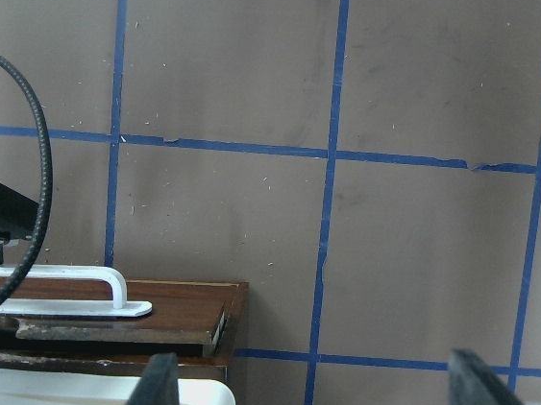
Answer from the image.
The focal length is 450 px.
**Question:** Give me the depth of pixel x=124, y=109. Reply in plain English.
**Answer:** The camera is 497mm from pixel x=124, y=109.

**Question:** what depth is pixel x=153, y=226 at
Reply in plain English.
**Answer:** It's about 508mm away.

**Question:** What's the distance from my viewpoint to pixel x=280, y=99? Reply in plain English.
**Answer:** 494mm or so.

